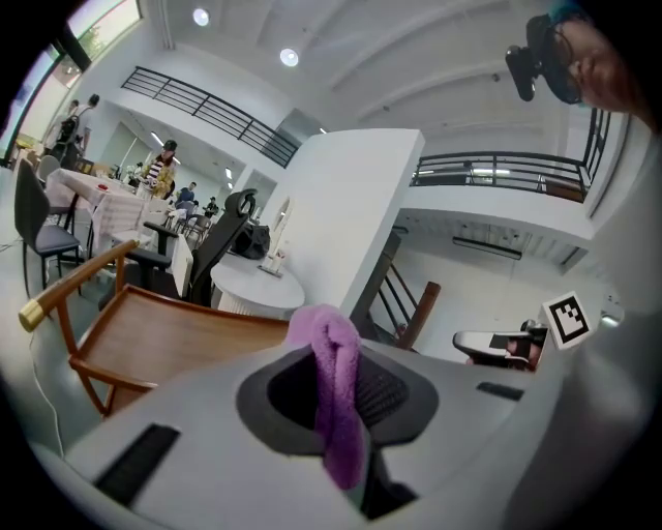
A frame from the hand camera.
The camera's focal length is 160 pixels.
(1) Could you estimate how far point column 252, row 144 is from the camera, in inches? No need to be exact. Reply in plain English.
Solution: Point column 252, row 144 appears at a camera distance of 127 inches.
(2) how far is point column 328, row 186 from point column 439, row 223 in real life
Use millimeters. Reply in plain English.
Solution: The distance from point column 439, row 223 to point column 328, row 186 is 2282 millimeters.
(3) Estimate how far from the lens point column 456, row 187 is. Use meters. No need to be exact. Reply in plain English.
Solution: Point column 456, row 187 sits 1.70 meters from the camera.
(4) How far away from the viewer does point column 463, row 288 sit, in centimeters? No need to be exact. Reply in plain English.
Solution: The z-distance from the camera to point column 463, row 288 is 225 centimeters.
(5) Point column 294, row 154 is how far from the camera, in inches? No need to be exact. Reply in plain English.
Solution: From the lens, point column 294, row 154 is about 153 inches away.
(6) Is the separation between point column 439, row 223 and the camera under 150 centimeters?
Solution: no
